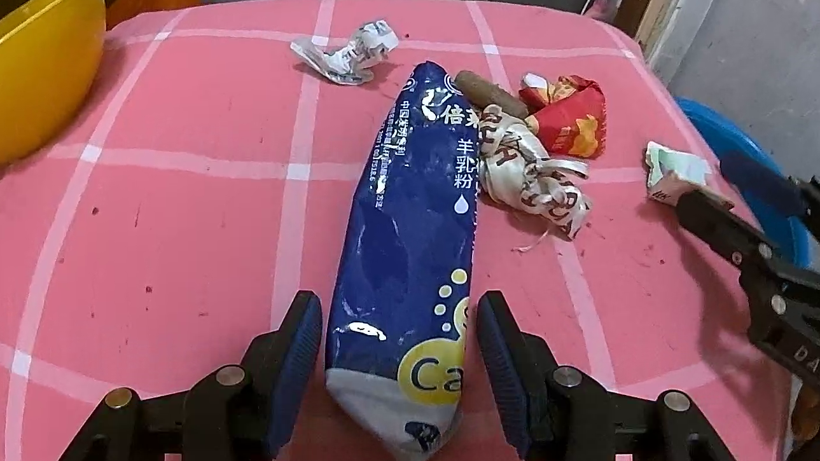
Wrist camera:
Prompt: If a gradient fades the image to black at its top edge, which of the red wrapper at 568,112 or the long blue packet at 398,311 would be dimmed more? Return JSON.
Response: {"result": "the red wrapper"}

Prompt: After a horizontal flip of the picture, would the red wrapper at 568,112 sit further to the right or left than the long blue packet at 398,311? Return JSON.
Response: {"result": "left"}

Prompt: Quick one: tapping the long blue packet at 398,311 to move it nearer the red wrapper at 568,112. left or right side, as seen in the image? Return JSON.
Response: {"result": "left"}

